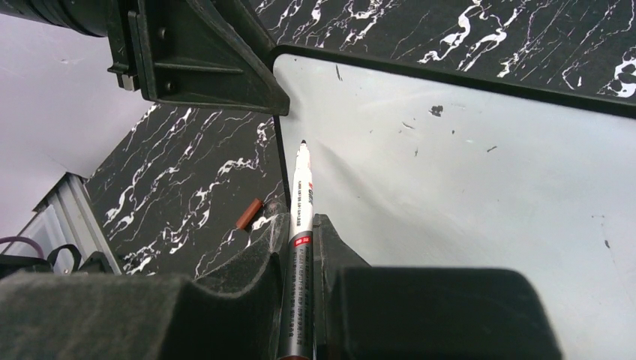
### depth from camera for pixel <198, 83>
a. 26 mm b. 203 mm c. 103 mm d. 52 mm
b

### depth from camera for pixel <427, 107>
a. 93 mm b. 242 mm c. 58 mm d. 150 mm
d

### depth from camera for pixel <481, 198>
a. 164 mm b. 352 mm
a

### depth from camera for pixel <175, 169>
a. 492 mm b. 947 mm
a

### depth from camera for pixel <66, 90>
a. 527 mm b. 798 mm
a

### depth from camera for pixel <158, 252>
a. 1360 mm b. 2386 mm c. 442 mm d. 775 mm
c

